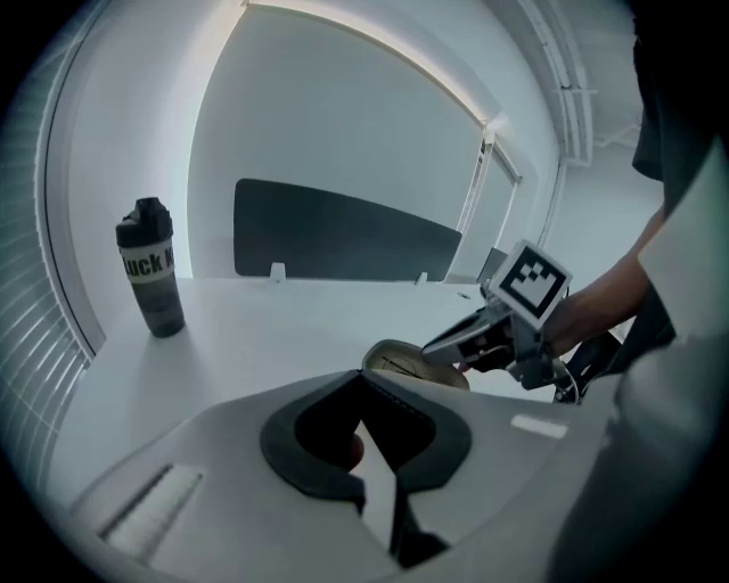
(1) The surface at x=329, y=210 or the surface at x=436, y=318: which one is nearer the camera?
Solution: the surface at x=329, y=210
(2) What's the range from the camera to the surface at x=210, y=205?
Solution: roughly 392 millimeters
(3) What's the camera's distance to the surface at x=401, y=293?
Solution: roughly 570 millimeters
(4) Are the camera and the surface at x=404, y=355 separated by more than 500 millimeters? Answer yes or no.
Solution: no
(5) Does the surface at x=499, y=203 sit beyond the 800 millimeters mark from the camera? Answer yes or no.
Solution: yes
